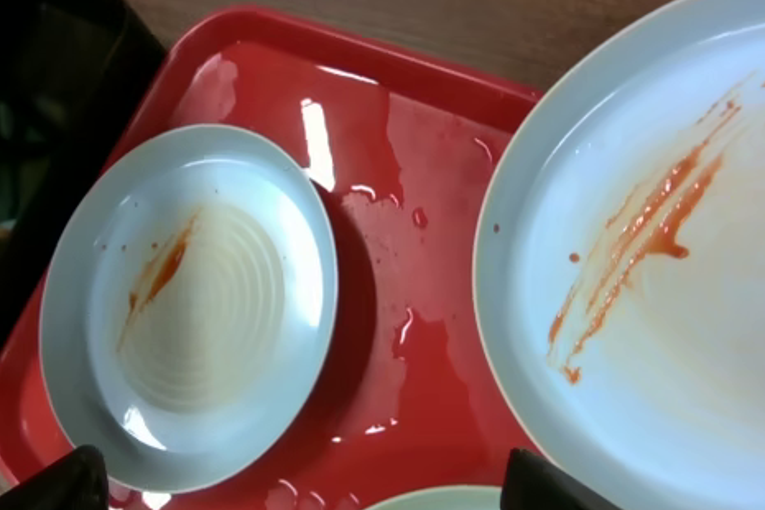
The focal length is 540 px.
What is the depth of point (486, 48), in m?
0.248
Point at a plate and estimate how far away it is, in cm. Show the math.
Location: (190, 296)
Opposite edges: (119, 480), (257, 135)
Span in the image = sqrt((257 - 119)^2 + (480 - 135)^2) = 372 px
Actual span: about 18.2 cm
Distance from the camera = focal length * actual span / span in the image = 540 * 18.2 / 372 = 26.4 cm
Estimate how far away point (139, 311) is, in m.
0.296
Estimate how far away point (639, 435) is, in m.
0.181
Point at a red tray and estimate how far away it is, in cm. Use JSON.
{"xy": [405, 426], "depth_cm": 22.3}
